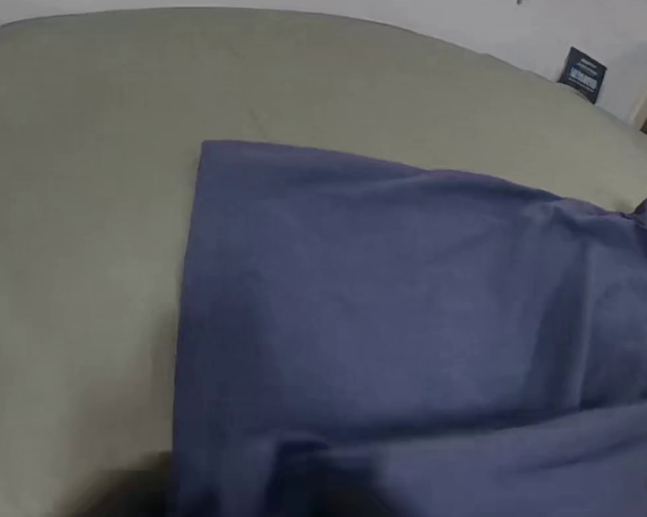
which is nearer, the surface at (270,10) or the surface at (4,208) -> the surface at (4,208)
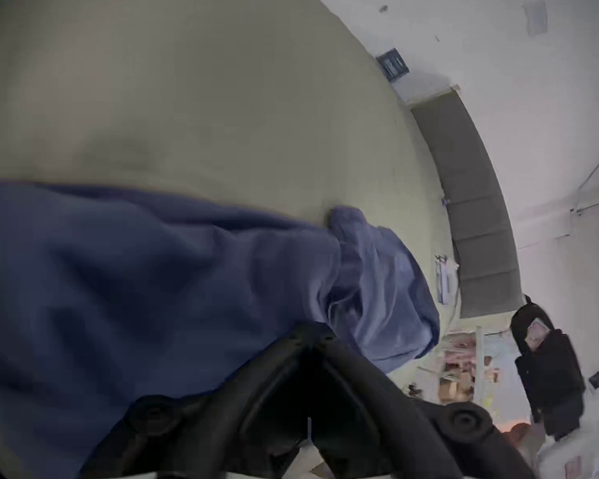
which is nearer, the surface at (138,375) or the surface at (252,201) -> the surface at (138,375)
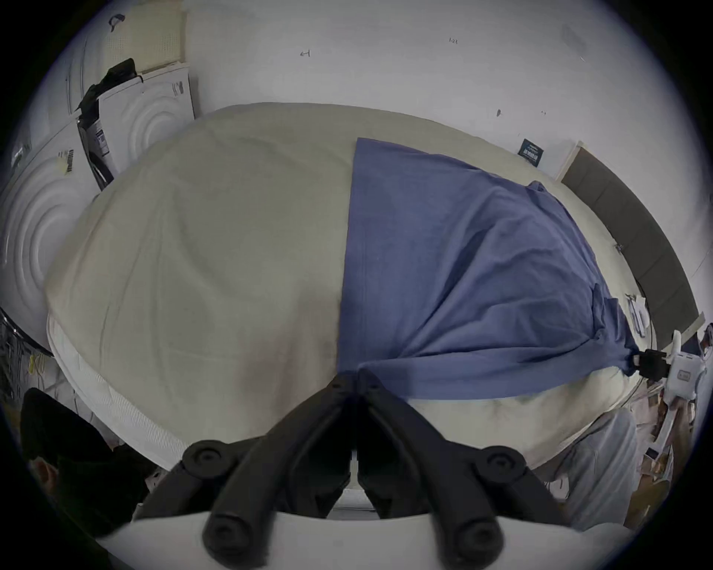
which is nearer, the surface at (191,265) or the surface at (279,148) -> the surface at (191,265)
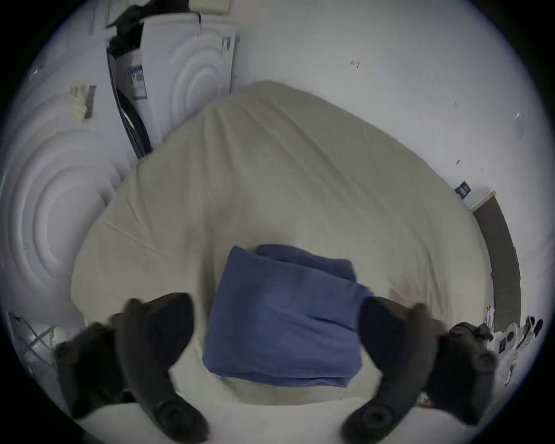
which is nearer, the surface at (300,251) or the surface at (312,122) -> the surface at (300,251)
